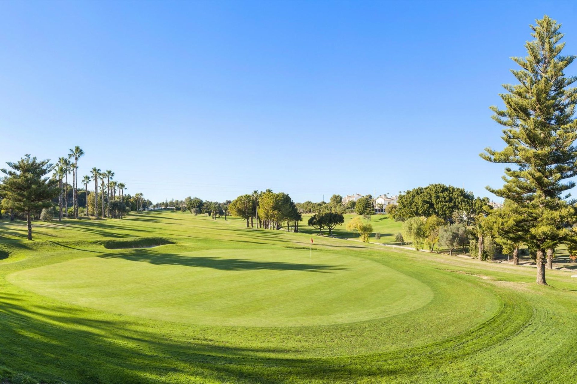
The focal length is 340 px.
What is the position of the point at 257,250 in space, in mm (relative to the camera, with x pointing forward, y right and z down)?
(36938, -3397, 6416)

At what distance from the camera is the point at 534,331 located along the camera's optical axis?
42.7ft

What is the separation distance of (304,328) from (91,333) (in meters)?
7.18

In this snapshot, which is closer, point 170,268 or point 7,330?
point 7,330

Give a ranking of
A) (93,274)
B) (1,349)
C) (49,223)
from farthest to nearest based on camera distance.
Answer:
(49,223)
(93,274)
(1,349)

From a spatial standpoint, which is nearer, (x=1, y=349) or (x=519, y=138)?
(x=1, y=349)

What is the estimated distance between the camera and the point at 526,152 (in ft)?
79.4

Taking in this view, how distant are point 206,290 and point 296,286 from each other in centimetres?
509

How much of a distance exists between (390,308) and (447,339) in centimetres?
392

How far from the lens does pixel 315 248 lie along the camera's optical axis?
1734 inches

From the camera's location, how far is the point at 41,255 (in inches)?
1128

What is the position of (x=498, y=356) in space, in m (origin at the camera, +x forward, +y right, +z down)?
(10.62, 6.59, 5.18)

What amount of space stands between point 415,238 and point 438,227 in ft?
20.1

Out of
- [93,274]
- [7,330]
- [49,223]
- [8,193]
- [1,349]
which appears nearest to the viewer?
[1,349]

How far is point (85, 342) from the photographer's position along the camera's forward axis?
9.95 meters

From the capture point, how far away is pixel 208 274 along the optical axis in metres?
22.6

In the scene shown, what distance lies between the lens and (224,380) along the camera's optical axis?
8406mm

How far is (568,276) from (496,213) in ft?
52.9

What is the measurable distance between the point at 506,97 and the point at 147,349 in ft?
90.7

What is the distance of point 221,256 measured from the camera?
31.8 m

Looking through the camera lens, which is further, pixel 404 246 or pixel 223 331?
pixel 404 246

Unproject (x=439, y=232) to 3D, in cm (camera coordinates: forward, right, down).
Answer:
(6706, 2988, 813)

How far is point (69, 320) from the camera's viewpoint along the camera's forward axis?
40.2 feet
